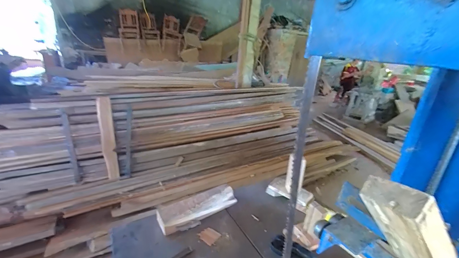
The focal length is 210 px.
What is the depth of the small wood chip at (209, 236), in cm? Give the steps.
Endpoints: (202, 230), (216, 241)
True span ≈ 4.8 cm
Span in pixels = √((216 - 202)² + (241 - 230)²) = 18 px
Depth = focal length · true span / span in pixels = 210 · 4.8 / 18 = 56.0 cm
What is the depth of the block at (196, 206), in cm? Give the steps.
Endpoints: (158, 224), (234, 196)
True span ≈ 25.1 cm
Span in pixels = √((234 - 158)² + (224 - 196)²) = 81 px
Depth = focal length · true span / span in pixels = 210 · 25.1 / 81 = 65.1 cm
